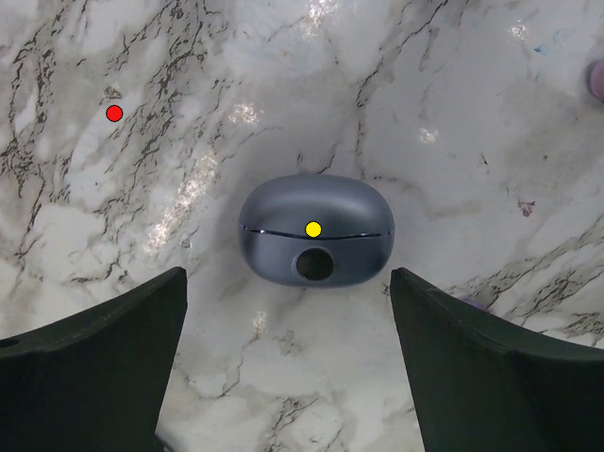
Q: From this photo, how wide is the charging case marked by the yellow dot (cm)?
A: Around 6.0 centimeters.
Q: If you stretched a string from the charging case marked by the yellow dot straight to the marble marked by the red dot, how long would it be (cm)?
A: Around 9.6 centimeters.
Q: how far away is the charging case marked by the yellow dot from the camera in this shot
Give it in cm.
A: Around 13.9 centimeters.
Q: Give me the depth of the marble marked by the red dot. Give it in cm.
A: Around 15.1 centimeters.
